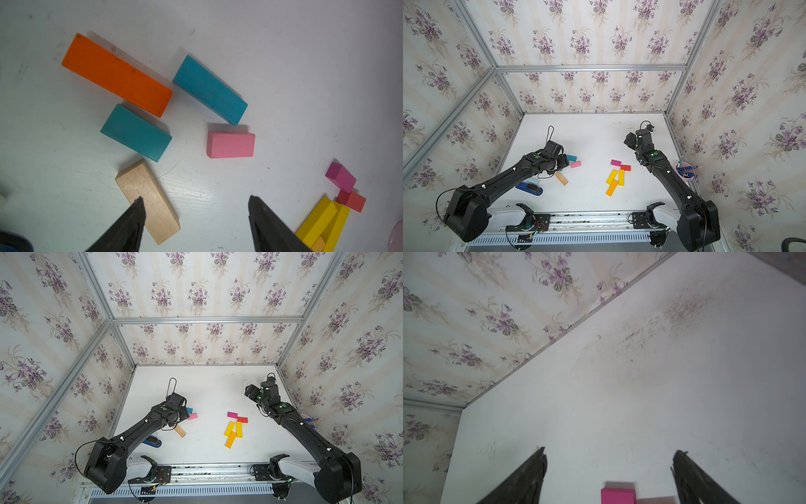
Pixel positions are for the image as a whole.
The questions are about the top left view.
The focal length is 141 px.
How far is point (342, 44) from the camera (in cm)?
23.1
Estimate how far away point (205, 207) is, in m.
0.187
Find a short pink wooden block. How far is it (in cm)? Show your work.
Pixel: (231, 145)
Opposite edges: (207, 144), (254, 142)
Size in the image = sqrt((254 - 207)^2 + (144 - 142)^2) = 47 px
Actual size ≈ 6.1 cm
Depth = focal length * actual size / size in the image = 141 * 6.1 / 47 = 18.3 cm
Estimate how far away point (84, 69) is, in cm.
12.2
